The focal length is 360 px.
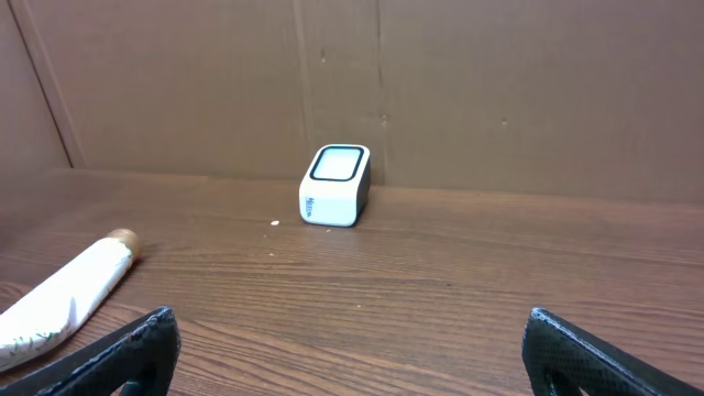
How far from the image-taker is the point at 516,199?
1.884 feet

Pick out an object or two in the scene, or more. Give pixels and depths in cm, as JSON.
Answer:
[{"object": "brown cardboard wall", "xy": [440, 88], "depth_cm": 57.7}]

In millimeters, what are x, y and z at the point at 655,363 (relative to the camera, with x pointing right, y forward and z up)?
(252, 291, -137)

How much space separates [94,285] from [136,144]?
0.536 m

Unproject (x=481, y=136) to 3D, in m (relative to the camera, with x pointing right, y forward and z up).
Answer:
(0.218, 0.587, 0.098)

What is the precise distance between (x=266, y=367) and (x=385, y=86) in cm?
46.4

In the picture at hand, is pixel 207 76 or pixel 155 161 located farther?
pixel 155 161

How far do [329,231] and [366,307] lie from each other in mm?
170

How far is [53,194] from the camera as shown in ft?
2.470

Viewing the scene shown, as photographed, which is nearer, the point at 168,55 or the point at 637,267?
the point at 637,267

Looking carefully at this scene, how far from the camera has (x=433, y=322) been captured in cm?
34.7

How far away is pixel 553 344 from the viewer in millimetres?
81

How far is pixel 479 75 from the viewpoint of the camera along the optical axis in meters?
0.551

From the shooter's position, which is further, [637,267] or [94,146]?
[94,146]

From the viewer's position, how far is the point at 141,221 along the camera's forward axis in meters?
0.603

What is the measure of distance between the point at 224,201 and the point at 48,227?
296 millimetres

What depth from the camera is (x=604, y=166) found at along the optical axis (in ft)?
1.790

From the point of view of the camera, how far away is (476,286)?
0.392m
